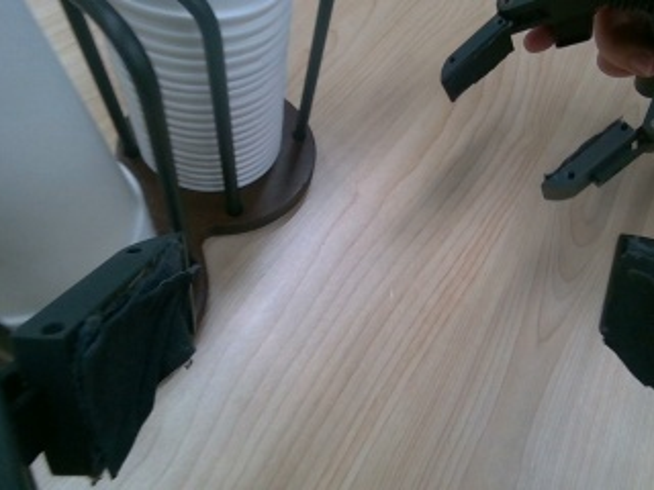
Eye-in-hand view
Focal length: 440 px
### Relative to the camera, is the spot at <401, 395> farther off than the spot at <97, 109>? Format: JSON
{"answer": false}

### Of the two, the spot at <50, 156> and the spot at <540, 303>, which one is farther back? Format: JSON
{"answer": "spot at <540, 303>"}

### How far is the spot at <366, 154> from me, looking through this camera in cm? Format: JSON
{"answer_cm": 28}

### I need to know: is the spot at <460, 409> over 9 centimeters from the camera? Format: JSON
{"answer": true}

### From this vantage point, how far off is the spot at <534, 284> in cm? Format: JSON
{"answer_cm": 25}

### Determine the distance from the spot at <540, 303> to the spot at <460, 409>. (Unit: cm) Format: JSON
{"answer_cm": 8}

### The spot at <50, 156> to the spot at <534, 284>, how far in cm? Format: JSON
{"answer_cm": 23}

